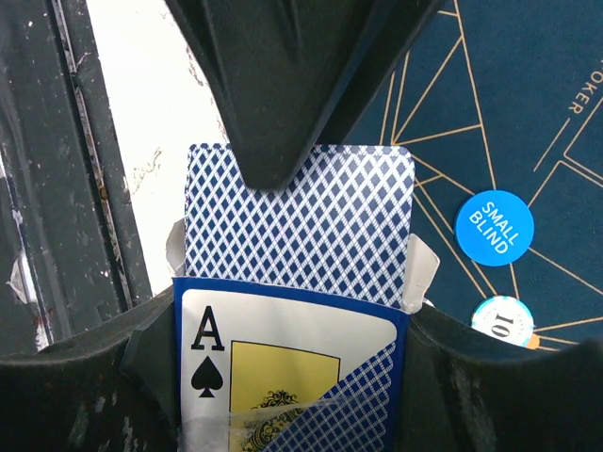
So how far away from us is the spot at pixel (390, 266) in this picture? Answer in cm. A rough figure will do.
Roughly 9 cm
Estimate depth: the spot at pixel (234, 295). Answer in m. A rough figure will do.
Roughly 0.10 m
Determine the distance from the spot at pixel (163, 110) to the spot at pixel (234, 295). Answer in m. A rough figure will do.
Roughly 0.21 m
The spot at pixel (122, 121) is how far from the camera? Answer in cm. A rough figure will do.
Roughly 27 cm
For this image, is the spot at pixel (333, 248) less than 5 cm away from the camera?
No
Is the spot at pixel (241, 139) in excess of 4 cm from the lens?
Yes
